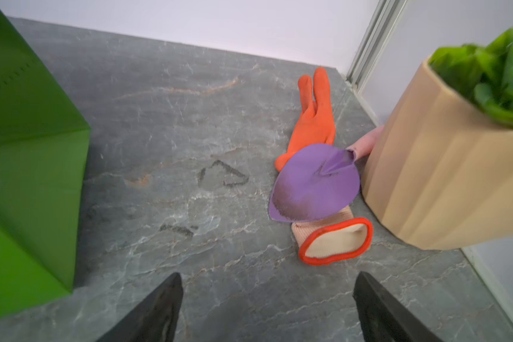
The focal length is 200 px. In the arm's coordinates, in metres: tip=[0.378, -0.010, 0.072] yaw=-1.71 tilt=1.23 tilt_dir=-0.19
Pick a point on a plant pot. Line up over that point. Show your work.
Plant pot: at (443, 191)
Spot straight below the gripper: (256, 313)
Error right in the picture: about 0.133 m
Error up in the picture: about 0.068 m
Picture right, in the arm's axes = (cos(yaw), sin(yaw)) = (cos(-1.71), sin(-1.71)) = (-0.139, -0.990)
Picture up, in the arm's axes = (-sin(yaw), cos(yaw)) = (0.990, -0.139)
Move = error right * picture right + error up * picture up = 0.133 * (-0.139, -0.990) + 0.068 * (0.990, -0.139) = (0.049, -0.141) m
Target = tip + move = (0.378, -0.010) + (0.049, -0.141) = (0.427, -0.151) m
Length of the move = sqrt(0.049^2 + (-0.141)^2) = 0.149 m
Already lined up (within 0.02 m)? 0.149 >= 0.02, so no
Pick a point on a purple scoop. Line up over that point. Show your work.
Purple scoop: at (314, 184)
Spot straight below the gripper: (256, 313)
Error right in the picture: about 0.051 m
Error up in the picture: about 0.100 m
Picture right, in the arm's axes = (cos(yaw), sin(yaw)) = (cos(-1.71), sin(-1.71)) = (-0.139, -0.990)
Picture up, in the arm's axes = (-sin(yaw), cos(yaw)) = (0.990, -0.139)
Move = error right * picture right + error up * picture up = 0.051 * (-0.139, -0.990) + 0.100 * (0.990, -0.139) = (0.092, -0.064) m
Target = tip + move = (0.378, -0.010) + (0.092, -0.064) = (0.470, -0.074) m
Length of the move = sqrt(0.092^2 + (-0.064)^2) = 0.112 m
Already lined up (within 0.02 m)? 0.112 >= 0.02, so no
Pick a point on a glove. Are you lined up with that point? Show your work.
Glove: at (315, 117)
Spot straight below the gripper: (256, 313)
Error right in the picture: about 0.058 m
Error up in the picture: about 0.183 m
Picture right, in the arm's axes = (cos(yaw), sin(yaw)) = (cos(-1.71), sin(-1.71)) = (-0.139, -0.990)
Picture up, in the arm's axes = (-sin(yaw), cos(yaw)) = (0.990, -0.139)
Move = error right * picture right + error up * picture up = 0.058 * (-0.139, -0.990) + 0.183 * (0.990, -0.139) = (0.173, -0.083) m
Target = tip + move = (0.378, -0.010) + (0.173, -0.083) = (0.551, -0.093) m
Length of the move = sqrt(0.173^2 + (-0.083)^2) = 0.192 m
Lined up (within 0.02 m)? 0.192 >= 0.02, so no
